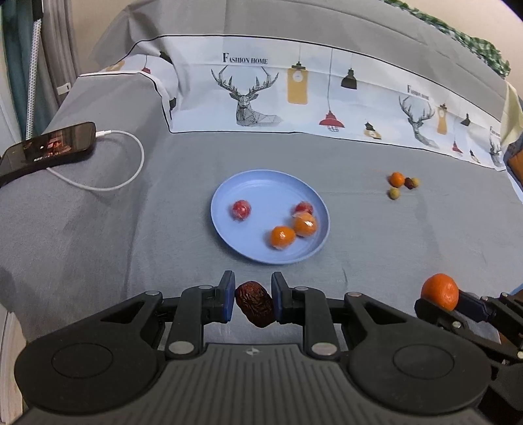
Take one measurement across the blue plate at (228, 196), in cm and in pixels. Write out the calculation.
Actual size ≈ 19.6 cm
Edge pixels: (214, 194), (326, 240)
Size in the image = √((326 - 214)² + (240 - 194)²) = 121 px
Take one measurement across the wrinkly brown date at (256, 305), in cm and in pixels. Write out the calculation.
Actual size ≈ 2.7 cm
Edge pixels: (241, 283), (270, 324)
Size in the image = √((270 - 241)² + (324 - 283)²) = 50 px
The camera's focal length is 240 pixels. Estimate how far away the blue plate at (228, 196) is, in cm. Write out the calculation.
Distance = focal length × actual size / size in the image = 240 × 19.6 / 121 = 38.9 cm
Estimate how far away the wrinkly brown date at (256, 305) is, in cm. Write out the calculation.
Distance = focal length × actual size / size in the image = 240 × 2.7 / 50 = 13.0 cm
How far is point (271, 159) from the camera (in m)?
0.51
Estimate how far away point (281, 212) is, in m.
0.41
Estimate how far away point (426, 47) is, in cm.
51.4
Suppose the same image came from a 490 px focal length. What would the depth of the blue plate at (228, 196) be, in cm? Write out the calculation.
Distance = focal length × actual size / size in the image = 490 × 19.6 / 121 = 79.4 cm
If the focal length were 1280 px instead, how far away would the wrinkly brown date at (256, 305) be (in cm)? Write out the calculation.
Distance = focal length × actual size / size in the image = 1280 × 2.7 / 50 = 69.1 cm
